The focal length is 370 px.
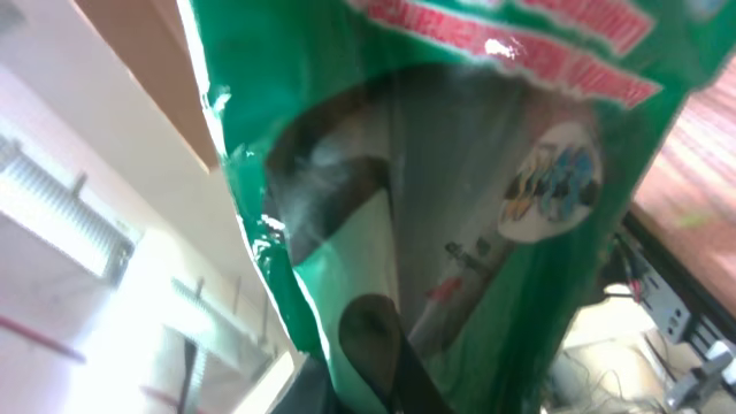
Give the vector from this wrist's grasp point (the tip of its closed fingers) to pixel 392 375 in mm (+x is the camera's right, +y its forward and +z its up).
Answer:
(5, -27, 4)

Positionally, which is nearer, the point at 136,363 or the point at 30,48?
the point at 30,48

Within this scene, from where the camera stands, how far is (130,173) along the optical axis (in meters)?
2.542

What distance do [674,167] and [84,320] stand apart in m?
2.625

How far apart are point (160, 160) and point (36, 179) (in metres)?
0.684

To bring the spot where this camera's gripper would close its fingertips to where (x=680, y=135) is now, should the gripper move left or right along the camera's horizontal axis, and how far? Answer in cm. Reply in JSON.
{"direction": "right", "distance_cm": 27.3}

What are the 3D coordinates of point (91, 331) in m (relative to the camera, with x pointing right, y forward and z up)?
(-1.547, 2.091, -0.714)

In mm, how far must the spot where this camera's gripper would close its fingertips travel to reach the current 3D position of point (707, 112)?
341

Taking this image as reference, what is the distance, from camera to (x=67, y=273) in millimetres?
2059

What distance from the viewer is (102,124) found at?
2.304 meters

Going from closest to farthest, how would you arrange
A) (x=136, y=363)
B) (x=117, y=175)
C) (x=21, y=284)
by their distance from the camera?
(x=21, y=284) < (x=136, y=363) < (x=117, y=175)

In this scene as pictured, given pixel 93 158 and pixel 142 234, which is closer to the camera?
pixel 93 158

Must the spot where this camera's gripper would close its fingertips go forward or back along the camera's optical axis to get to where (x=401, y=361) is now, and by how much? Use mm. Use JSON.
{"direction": "back", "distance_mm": 24}

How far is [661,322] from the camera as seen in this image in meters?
0.380

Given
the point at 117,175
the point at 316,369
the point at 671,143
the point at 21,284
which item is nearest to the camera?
the point at 316,369

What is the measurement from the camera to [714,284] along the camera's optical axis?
33.6 cm

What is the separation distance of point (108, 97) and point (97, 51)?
0.872 ft

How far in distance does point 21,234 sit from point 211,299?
56.91 inches

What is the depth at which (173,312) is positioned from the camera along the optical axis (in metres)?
2.670

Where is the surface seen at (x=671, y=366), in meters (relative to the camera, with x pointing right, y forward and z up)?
(1.460, 1.761, -0.766)

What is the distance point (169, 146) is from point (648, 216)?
268.6 centimetres

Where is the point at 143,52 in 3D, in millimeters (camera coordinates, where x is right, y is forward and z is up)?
(-469, 784, 325)

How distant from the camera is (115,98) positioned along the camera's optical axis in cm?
223.1

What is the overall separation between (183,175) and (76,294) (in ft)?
3.218

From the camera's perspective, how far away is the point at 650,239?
403 millimetres

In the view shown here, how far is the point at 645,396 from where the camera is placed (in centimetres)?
181.0

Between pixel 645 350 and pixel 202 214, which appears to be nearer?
pixel 645 350
